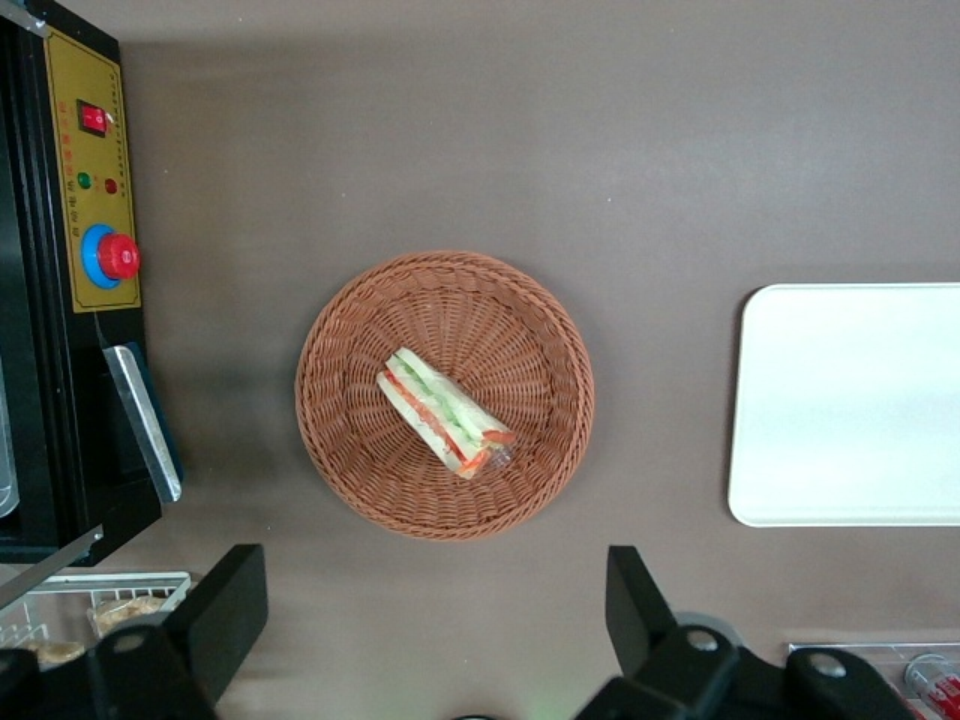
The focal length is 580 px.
[request] If a reach ended at the red button seen at [110, 188] instead of the sandwich seen at [443, 411], which way must the arm go to fix it, left or right? Return JSON.
[reply] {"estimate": "right"}
[request] Which way should the camera pan to bring the cream tray seen at [849, 405] to the centre of the view, left or right? Return JSON.
[reply] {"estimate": "right"}
[request] Viewed from the camera, which direction does the red button seen at [110, 188] move if it trades places with the sandwich seen at [443, 411]: left or right? Return JSON.
[reply] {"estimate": "right"}
[request] Comparing the sandwich seen at [443, 411] with the round reddish-brown basket seen at [347, 452], is it an error to call the sandwich seen at [443, 411] the smaller one? Return JSON.
[reply] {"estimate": "no"}
[request] Taking min over x of the image's centre point and the cream tray seen at [849, 405], which would be picked, the centre or the object? Return JSON.
[reply] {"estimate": "the centre"}
